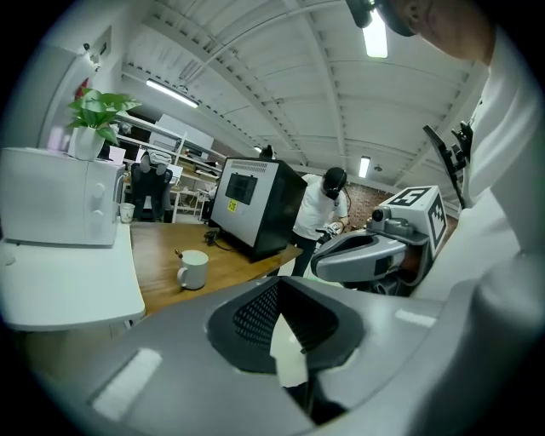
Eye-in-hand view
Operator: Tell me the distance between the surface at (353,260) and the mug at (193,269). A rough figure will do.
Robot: 0.4 m
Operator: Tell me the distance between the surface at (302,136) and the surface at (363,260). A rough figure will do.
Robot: 3.7 m
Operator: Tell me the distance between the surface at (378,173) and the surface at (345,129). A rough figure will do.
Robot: 2.1 m
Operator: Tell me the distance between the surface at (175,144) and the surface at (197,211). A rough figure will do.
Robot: 1.8 m
